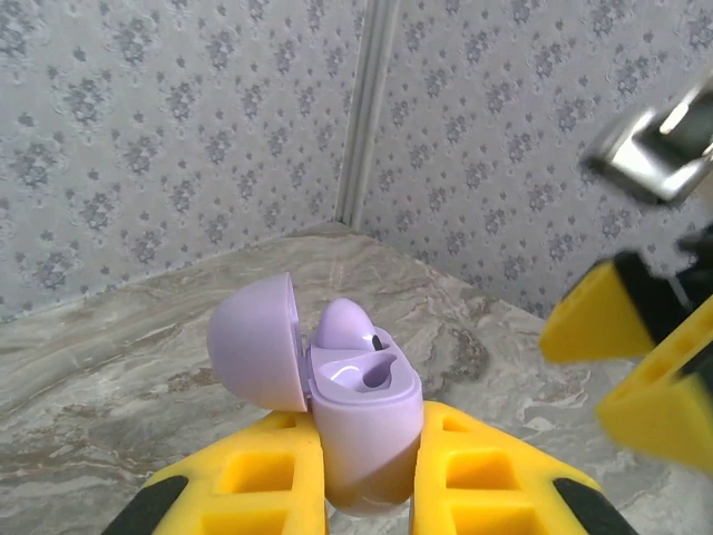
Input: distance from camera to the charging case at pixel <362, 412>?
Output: 7.1 cm or so.
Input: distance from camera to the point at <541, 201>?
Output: 70.3 cm or so.
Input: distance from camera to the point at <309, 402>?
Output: 8.0 cm or so.
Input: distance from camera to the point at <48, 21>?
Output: 42.6 cm or so.
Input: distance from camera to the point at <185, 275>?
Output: 62.2 cm or so.
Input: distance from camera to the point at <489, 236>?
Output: 77.5 cm or so.
